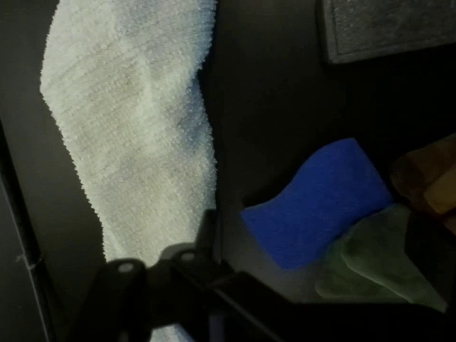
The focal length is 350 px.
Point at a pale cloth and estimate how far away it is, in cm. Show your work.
Location: (133, 123)
Endpoints: (60, 132), (211, 133)
Apparent size = sqrt((211 - 60)**2 + (133 - 132)**2) = 151 px
True size ~ 11.5 cm
Distance = focal length * true size / apparent size = 350 * 11.5 / 151 = 26.7 cm
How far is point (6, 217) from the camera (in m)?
0.33
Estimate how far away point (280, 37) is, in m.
0.25
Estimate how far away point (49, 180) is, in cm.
31.0
